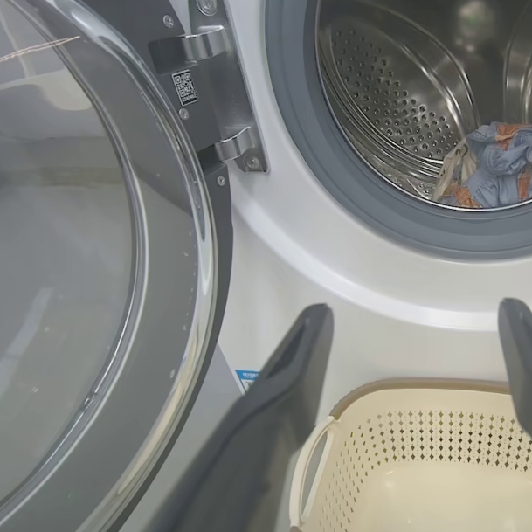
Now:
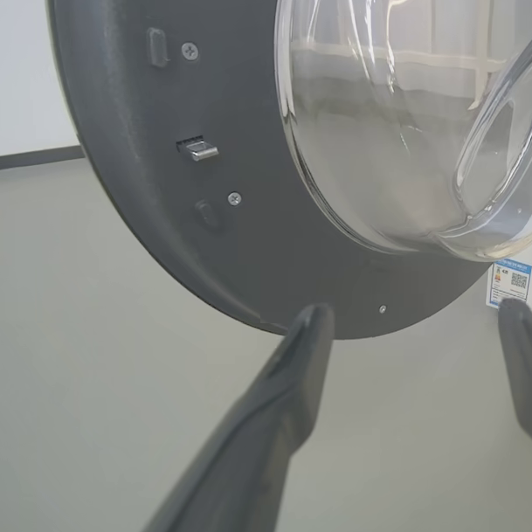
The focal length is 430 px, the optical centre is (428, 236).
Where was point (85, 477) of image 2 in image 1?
out of view
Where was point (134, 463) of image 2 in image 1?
out of view
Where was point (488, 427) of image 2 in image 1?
out of view
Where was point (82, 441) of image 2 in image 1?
out of view
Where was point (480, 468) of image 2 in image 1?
out of view
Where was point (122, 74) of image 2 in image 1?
out of view
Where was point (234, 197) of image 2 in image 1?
out of view
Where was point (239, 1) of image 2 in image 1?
out of view
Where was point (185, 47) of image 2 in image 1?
out of view
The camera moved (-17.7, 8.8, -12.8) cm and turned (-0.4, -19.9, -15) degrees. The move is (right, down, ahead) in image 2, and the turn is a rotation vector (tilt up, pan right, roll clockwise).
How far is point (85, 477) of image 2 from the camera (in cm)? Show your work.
In image 1: out of view, so can't triangulate
Estimated depth ≈ 51.2 cm
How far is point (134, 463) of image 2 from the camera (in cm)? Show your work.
In image 1: out of view, so can't triangulate
Estimated depth ≈ 52.8 cm
